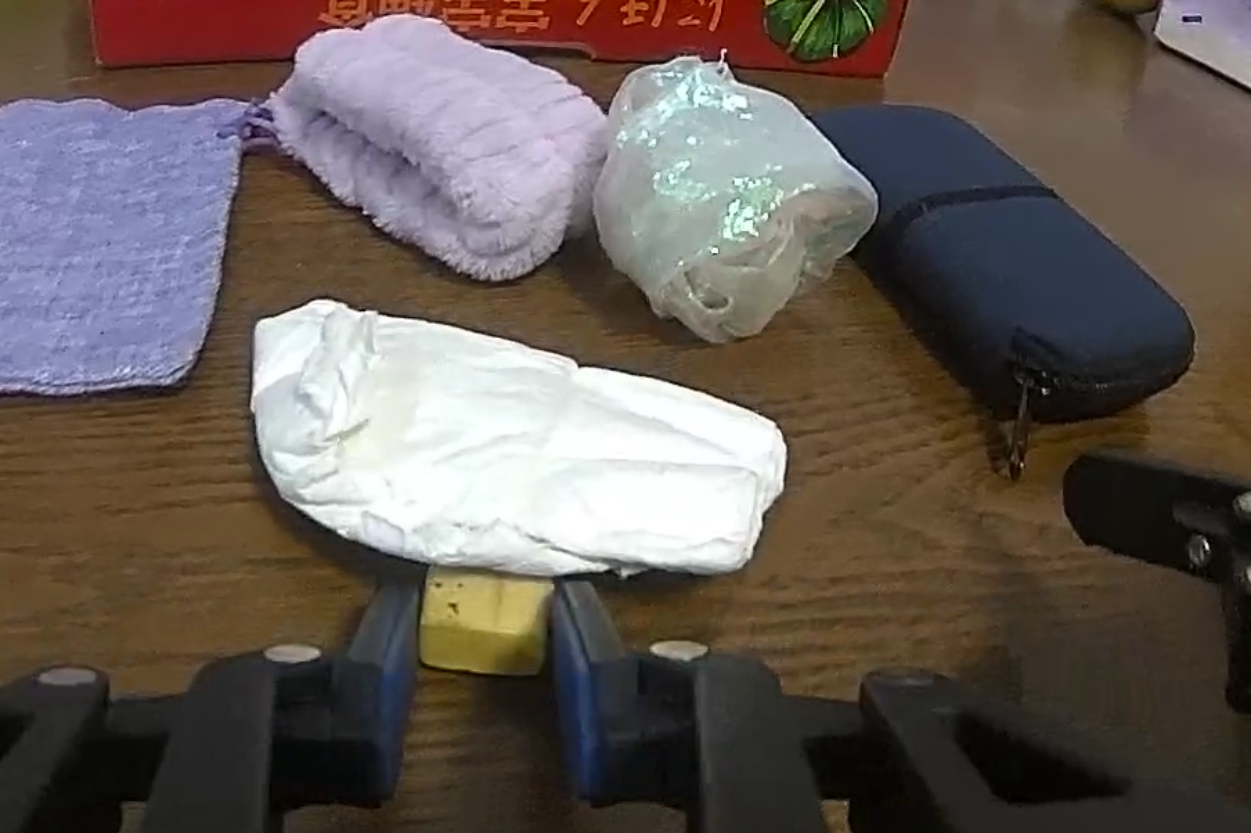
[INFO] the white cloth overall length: 0.095 m
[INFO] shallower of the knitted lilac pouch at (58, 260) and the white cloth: the white cloth
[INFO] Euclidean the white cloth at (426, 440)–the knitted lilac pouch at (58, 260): 0.129 m
